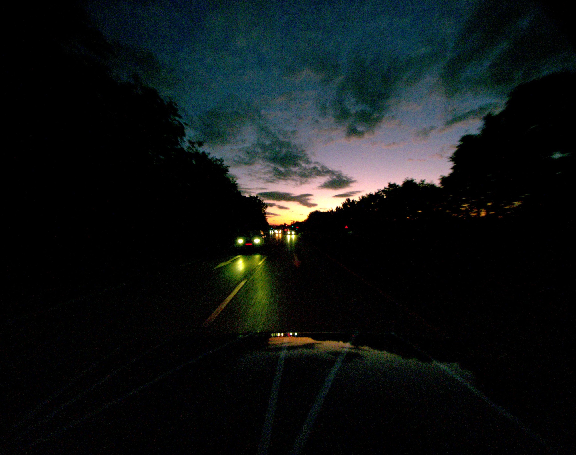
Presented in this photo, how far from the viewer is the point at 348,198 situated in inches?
2349

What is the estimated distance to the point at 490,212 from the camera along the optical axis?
61.4 ft

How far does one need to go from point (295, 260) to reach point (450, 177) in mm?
19125

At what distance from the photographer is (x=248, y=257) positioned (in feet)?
42.0

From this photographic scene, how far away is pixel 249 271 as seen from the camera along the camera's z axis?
8354mm

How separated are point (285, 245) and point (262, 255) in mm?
7700

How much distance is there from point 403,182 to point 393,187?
2.27 metres

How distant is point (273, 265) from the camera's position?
32.0 ft

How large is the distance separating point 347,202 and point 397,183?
2547 centimetres

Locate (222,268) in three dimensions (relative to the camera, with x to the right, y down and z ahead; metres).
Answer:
(-3.06, 1.77, 9.28)

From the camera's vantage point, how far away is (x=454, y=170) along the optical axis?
68.1 ft

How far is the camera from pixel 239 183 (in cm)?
3780

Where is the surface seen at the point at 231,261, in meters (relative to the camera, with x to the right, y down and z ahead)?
(-3.17, 1.76, 11.12)

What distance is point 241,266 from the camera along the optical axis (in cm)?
956

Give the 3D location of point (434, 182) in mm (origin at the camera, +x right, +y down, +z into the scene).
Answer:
(17281, -5616, 24071)

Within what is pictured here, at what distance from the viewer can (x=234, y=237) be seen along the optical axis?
3978 cm
